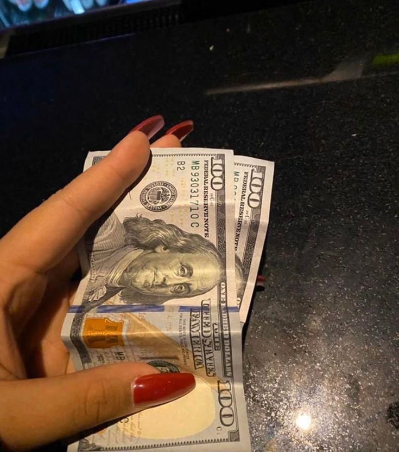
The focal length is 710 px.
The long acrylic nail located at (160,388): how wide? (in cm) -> 1.1 cm.
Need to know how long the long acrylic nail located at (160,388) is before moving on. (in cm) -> 2.4 cm.
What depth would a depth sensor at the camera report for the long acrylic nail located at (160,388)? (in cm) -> 26.4 cm.
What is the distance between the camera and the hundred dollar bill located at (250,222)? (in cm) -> 30.7 cm.
